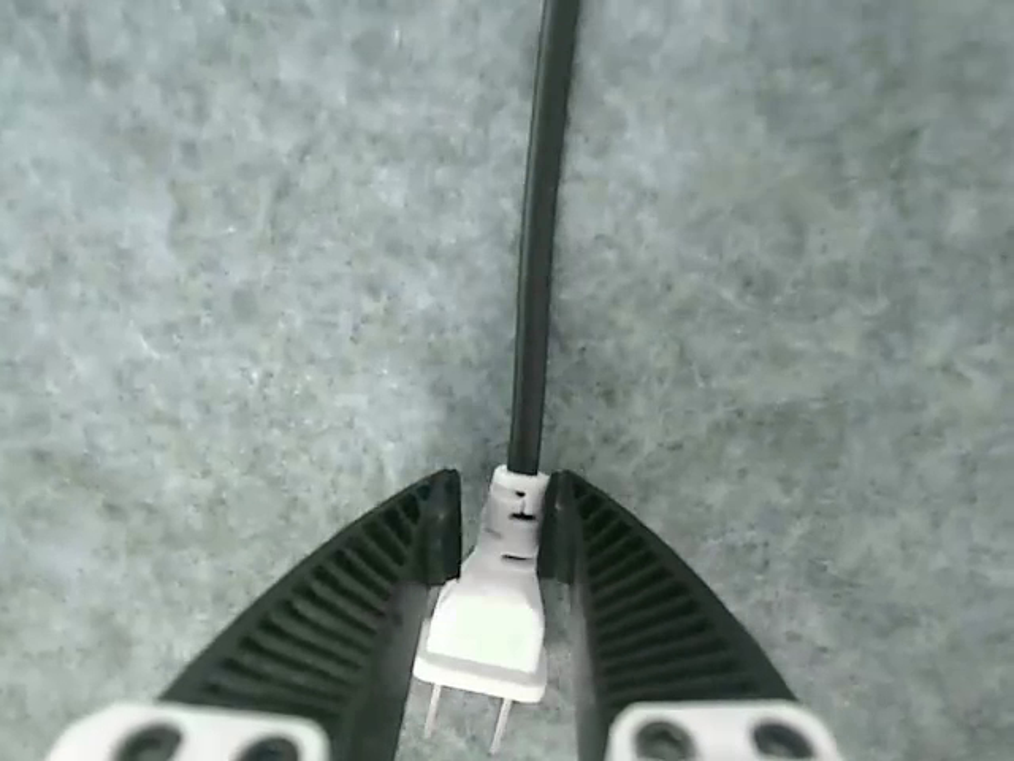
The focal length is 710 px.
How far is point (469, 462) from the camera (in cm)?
12.8
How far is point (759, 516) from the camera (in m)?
0.13
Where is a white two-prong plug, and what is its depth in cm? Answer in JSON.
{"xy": [480, 642], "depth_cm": 12.5}
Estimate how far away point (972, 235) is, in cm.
11.9
